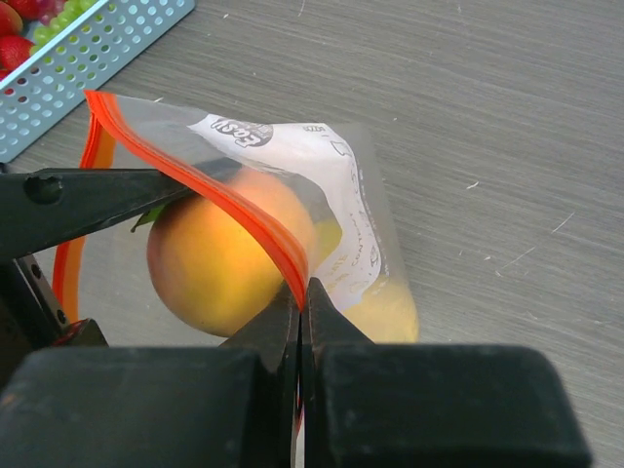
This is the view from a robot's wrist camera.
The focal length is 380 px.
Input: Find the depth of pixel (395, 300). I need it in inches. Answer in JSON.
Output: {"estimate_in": 14.3}
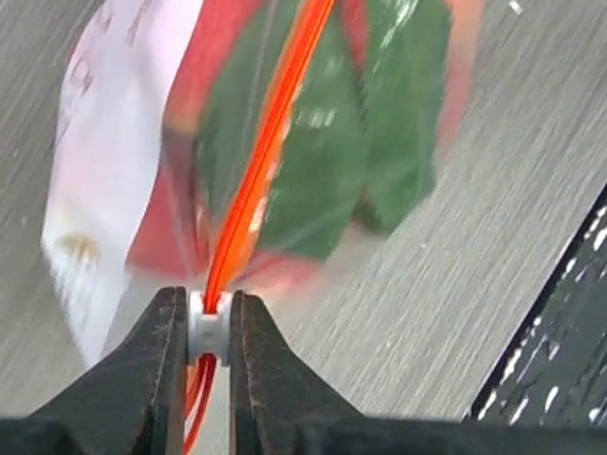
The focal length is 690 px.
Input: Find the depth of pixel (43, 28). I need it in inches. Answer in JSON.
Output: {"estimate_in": 12.9}
